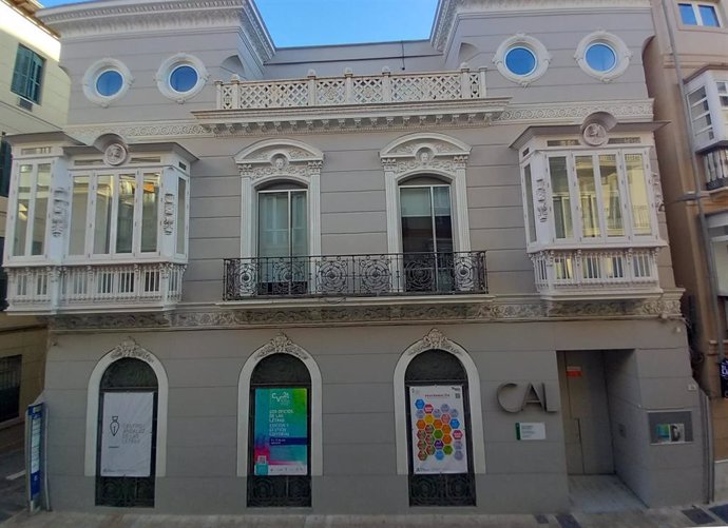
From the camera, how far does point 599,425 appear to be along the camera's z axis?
885 centimetres

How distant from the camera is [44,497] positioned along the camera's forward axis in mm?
7871

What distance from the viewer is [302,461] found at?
7.87m

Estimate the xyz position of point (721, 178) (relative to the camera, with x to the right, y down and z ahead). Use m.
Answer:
(7.53, -1.80, 8.21)

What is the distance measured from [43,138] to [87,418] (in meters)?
5.88

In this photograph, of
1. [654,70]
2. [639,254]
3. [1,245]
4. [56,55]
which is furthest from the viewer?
[56,55]

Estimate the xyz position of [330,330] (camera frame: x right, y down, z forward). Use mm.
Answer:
(-693, 1385, 8117)

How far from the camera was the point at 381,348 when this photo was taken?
8.06m

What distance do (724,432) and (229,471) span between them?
10.2 meters

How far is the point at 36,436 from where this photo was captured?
7.82 m

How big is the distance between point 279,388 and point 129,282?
367 cm

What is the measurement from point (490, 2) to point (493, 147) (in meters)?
3.49

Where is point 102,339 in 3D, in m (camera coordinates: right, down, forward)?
(-5.54, 1.61, 8.26)

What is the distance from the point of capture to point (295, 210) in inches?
344

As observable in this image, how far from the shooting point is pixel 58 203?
25.9 ft

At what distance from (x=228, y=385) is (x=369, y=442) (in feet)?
10.2

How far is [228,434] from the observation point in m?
7.92

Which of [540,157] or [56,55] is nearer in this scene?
[540,157]

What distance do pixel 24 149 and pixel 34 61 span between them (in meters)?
7.15

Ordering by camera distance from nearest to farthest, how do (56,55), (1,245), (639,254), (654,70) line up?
(639,254) → (654,70) → (1,245) → (56,55)

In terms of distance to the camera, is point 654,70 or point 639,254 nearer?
point 639,254

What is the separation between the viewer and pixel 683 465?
299 inches

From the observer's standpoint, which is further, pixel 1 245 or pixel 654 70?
pixel 1 245
